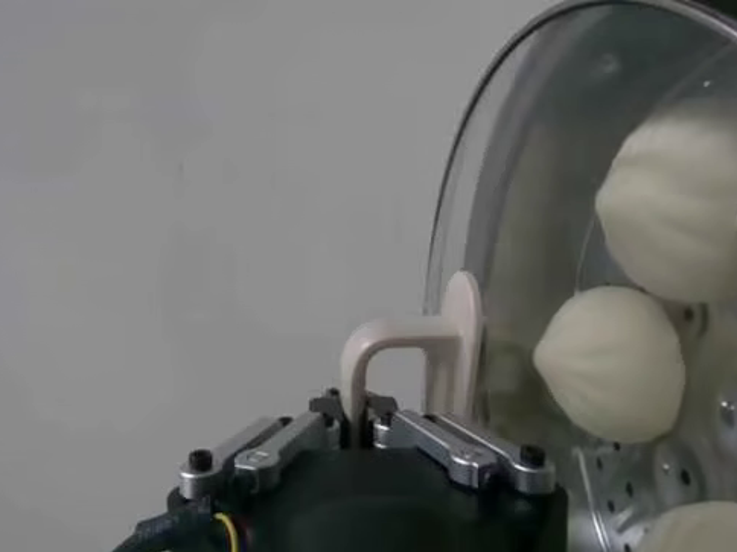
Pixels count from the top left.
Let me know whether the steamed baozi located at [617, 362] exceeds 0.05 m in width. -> Yes.
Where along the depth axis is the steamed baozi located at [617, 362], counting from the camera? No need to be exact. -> Depth: 0.23 m.
